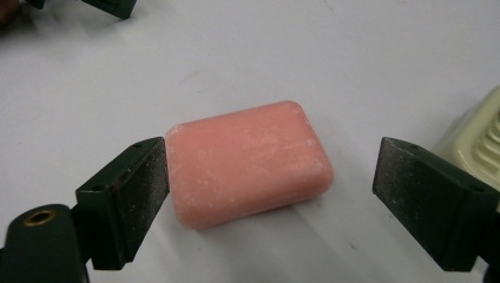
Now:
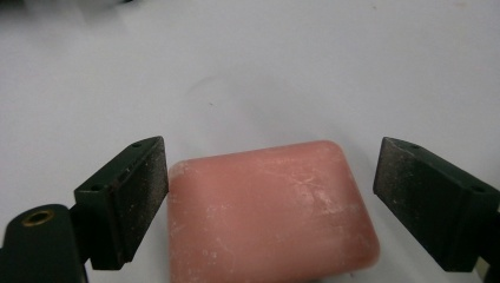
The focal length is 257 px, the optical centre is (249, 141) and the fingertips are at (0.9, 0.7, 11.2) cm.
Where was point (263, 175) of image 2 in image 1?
[240, 127]
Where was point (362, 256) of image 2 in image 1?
[318, 173]
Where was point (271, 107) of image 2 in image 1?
[248, 89]
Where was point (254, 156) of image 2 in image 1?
[232, 115]
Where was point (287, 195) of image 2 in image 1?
[258, 138]
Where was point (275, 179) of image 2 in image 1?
[249, 129]
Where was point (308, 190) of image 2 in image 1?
[275, 134]
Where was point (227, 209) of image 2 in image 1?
[213, 152]
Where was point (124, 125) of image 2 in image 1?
[128, 115]
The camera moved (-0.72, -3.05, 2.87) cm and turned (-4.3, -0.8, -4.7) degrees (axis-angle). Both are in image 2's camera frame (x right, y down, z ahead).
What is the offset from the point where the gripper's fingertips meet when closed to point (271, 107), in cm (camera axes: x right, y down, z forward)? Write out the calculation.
In image 1: (248, 89)
Lens distortion: small
Without the rotation = (248, 89) rotated by (4.3, 0.8, 4.7) degrees = (257, 69)
Shift in y = 69 − 107 = -38 px
Pixels from centre = 69 − 141 = -72 px
Depth = (focal length × move down − pixels from centre × move ahead) / shift = (257 × (-3.05) − (-72) × 2.87) / (-38) = (-783.85 − (-206.64)) / (-38) = -577.21 / (-38) = 15.2 cm
Right of the camera = (x − centre x) × depth / focal length = (271 − 249) × 15.2 / 257 = 1.3 cm
Down from the camera = (y − centre y) × depth / focal length = (107 − 141) × 15.2 / 257 = -2.0 cm
Offset = (right, down, depth) − fingertips = (1.3, -2.0, 15.2) − (0.9, 0.7, 11.2) = (0.4, -2.7, 4.0) cm
Between the fingers? no
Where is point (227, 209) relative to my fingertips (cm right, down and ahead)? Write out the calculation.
In image 1: (213, 152)
Lens distortion: small
Without the rotation = (213, 152) rotated by (4.3, 0.8, 4.7) degrees = (217, 130)
Shift in y = 130 − 209 = -79 px
Pixels from centre = 130 − 141 = -11 px
Depth = (focal length × move down − pixels from centre × move ahead) / shift = (257 × (-3.05) − (-11) × 2.87) / (-79) = (-783.85 − (-31.57)) / (-79) = -752.28 / (-79) = 9.5 cm
Right of the camera = (x − centre x) × depth / focal length = (227 − 249) × 9.5 / 257 = -0.8 cm
Down from the camera = (y − centre y) × depth / focal length = (209 − 141) × 9.5 / 257 = 2.5 cm
Offset = (right, down, depth) − fingertips = (-0.8, 2.5, 9.5) − (0.9, 0.7, 11.2) = (-1.7, 1.8, -1.7) cm
Between the fingers? maybe
